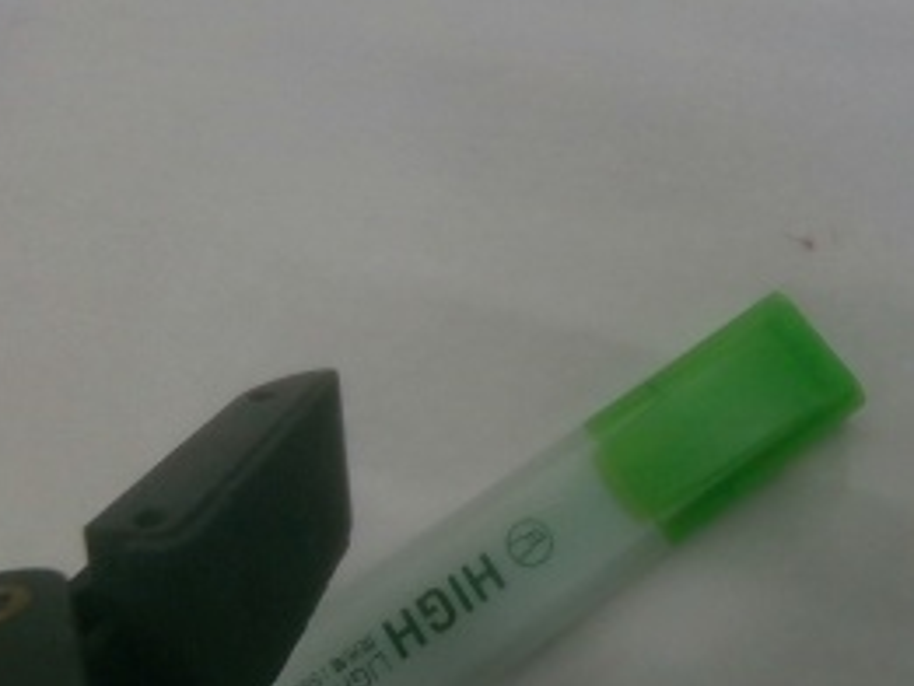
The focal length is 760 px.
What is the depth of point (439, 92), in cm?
15.6
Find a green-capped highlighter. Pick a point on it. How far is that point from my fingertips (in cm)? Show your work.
Where the fingertips would meet: at (633, 401), depth: about 11.2 cm
Green-capped highlighter: at (569, 547), depth: about 11.5 cm
Forward = object depth - fingertip depth = 11.5 - 11.2 = 0.3 cm
Right of the fingertips: about -0.9 cm
Down from the fingertips: about 2.2 cm
Total distance = sqrt(forward^2 + right^2 + down^2) = sqrt(0.3^2 + (-0.9)^2 + 2.2^2) = 2.4 cm
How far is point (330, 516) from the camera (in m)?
0.094
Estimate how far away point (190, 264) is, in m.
0.148
